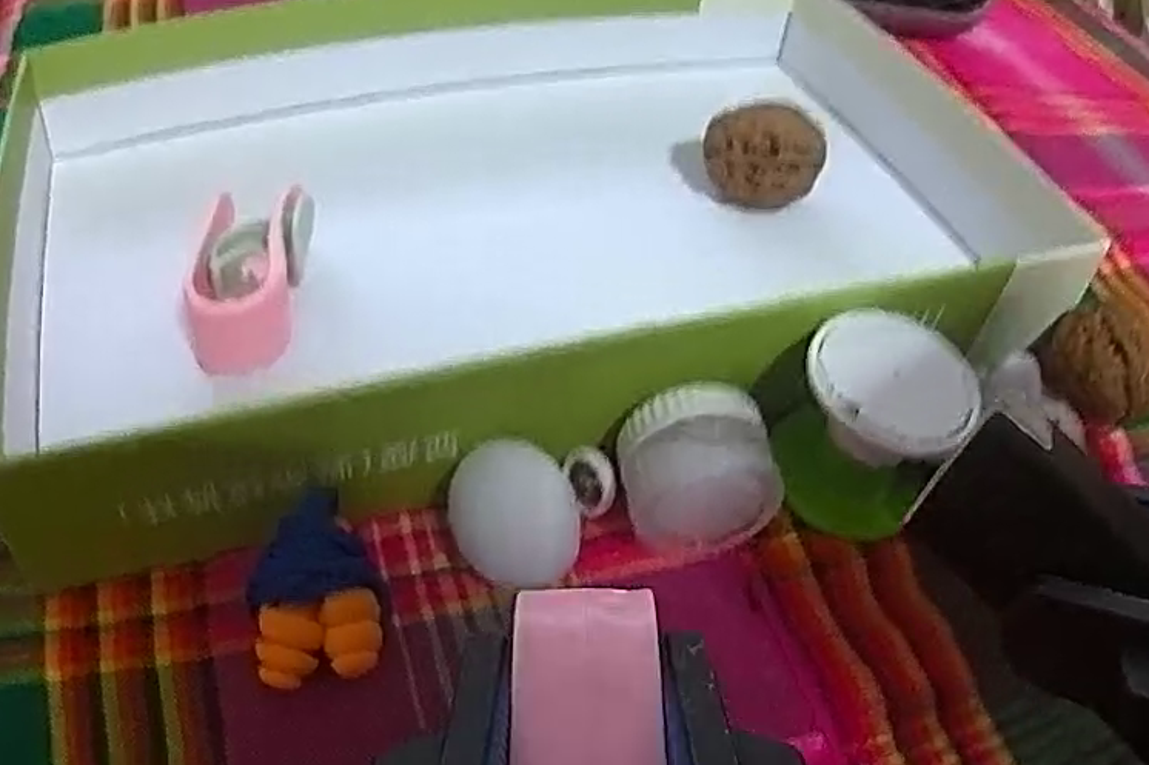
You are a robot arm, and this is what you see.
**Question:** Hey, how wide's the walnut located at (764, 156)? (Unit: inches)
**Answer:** Just about 1.3 in.

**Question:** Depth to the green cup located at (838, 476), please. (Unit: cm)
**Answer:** That's 18.0 cm.

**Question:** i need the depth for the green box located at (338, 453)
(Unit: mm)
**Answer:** Roughly 149 mm.

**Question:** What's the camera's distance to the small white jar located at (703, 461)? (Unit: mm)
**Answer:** I'd estimate 158 mm.

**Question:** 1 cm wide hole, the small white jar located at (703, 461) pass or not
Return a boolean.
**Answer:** false

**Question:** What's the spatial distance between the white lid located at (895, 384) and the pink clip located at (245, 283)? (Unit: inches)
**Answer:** Around 5.0 in, point to point.

